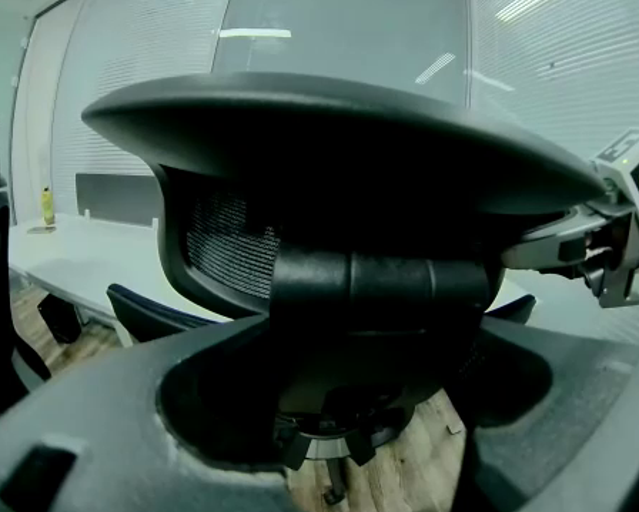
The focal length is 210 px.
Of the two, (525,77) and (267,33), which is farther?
(267,33)

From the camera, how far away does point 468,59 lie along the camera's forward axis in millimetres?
631

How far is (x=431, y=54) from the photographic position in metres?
0.655

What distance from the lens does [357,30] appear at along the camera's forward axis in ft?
2.082

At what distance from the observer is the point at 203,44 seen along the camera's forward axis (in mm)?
666

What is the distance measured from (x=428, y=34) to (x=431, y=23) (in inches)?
3.22

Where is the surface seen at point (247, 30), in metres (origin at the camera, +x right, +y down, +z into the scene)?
(-0.387, -0.977, 0.646)

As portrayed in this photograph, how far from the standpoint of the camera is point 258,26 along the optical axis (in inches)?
25.10

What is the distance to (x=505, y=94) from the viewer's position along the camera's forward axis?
0.501 m

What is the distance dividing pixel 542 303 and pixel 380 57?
3.927ft

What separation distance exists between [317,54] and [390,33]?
37.4 centimetres

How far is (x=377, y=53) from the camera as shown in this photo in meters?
0.676

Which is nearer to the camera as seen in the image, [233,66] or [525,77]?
[525,77]

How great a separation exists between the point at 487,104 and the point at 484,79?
5.64 inches

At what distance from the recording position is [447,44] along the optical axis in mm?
621

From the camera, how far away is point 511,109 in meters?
0.498

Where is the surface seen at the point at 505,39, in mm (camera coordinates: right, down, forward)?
(748, -882, 391)

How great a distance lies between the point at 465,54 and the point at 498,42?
0.230 m

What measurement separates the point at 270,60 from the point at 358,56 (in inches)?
15.75

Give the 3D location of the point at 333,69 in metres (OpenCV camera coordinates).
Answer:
(0.027, -0.803, 0.718)
